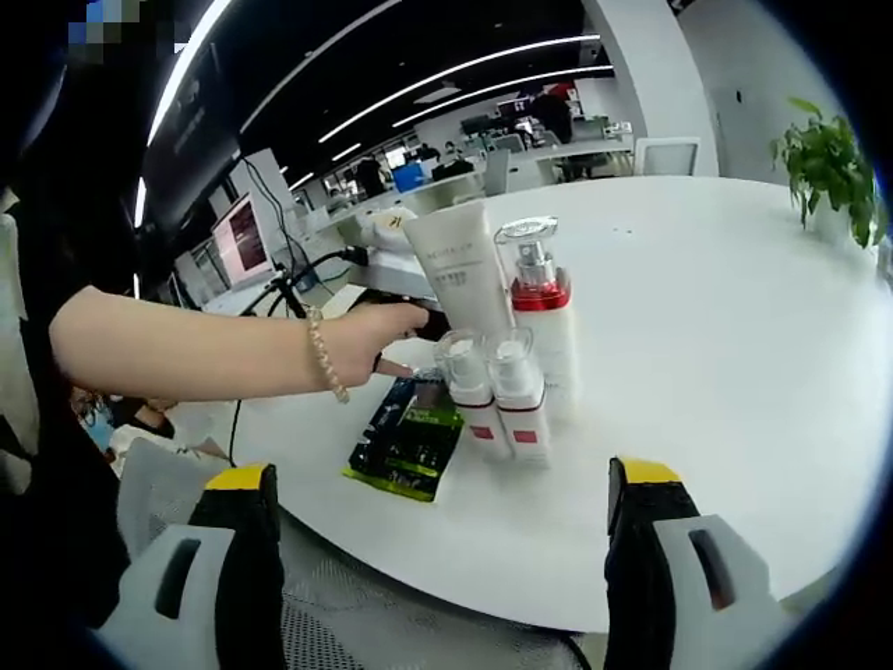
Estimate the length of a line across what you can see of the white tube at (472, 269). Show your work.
Real size ≈ 4.8 cm
Opposite edges: (430, 280), (497, 263)
Size in the image = √((497 − 430)² + (280 − 263)²) = 69 px
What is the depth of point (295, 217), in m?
3.616
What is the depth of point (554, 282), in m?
0.169
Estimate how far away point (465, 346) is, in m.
0.172
